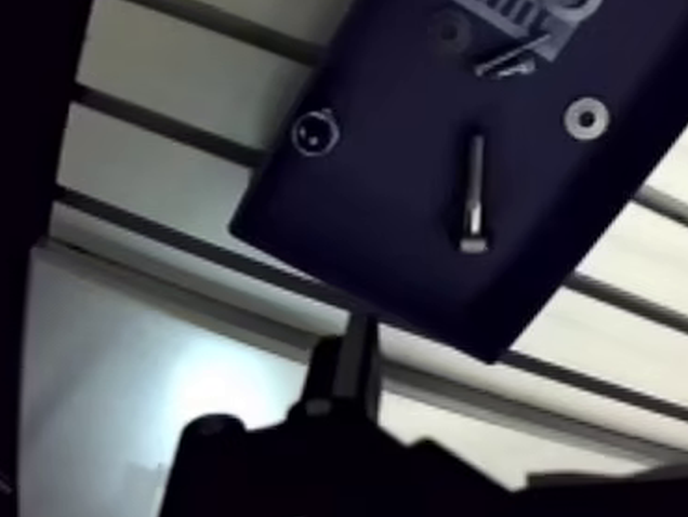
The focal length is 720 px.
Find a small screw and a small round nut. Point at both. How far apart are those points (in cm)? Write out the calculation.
Small screw: pixel (510, 54), depth ≈ 25.7 cm
Small round nut: pixel (317, 129), depth ≈ 26.9 cm
Gap across the image ≈ 7.7 cm
Depth gap = 26.9 − 25.7 = 1.2 cm
Distance = √(gap across the image² + depth gap²) = √(7.7² + 1.2²) = 7.8 cm
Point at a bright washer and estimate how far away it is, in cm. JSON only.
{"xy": [584, 116], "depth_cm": 27.5}
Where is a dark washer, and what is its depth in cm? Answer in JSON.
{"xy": [447, 28], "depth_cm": 25.5}
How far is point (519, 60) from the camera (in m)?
0.26
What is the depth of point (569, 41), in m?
0.26
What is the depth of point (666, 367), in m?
0.34
